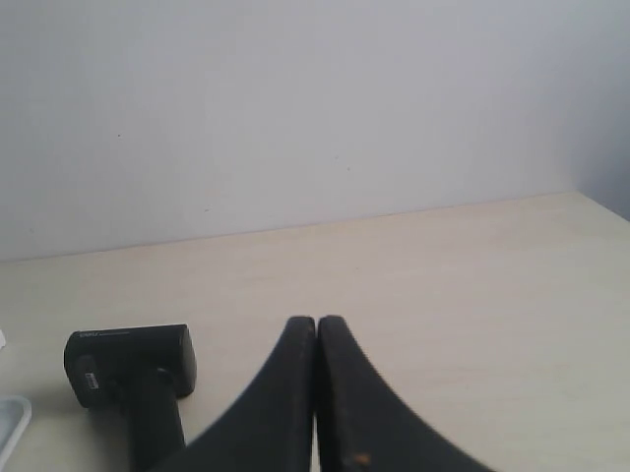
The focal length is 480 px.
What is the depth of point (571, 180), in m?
0.715
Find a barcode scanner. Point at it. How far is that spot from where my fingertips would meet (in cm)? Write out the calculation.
Where the fingertips would meet: at (311, 346), depth ≈ 12.0 cm
Barcode scanner: at (139, 369), depth ≈ 39.1 cm
Ahead = object depth - fingertip depth = 39.1 - 12.0 = 27.1 cm
Right of the fingertips ≈ -13.9 cm
Down from the fingertips ≈ 9.0 cm
Straight-line distance = √(ahead² + right² + down²) = √(27.1² + (-13.9)² + 9.0²) = 31.8 cm
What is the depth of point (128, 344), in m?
0.387
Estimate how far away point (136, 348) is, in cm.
38.6
